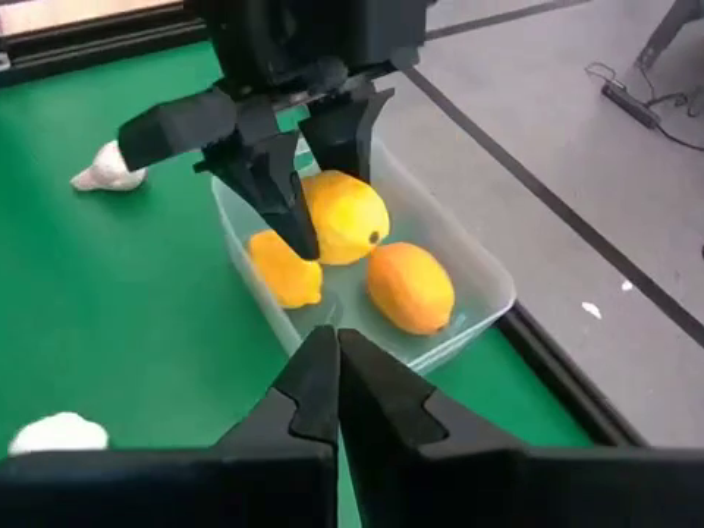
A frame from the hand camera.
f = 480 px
i wonder if the yellow lemon located at (345,204) is wider than 28 millimeters
Answer yes or no.
Answer: Yes
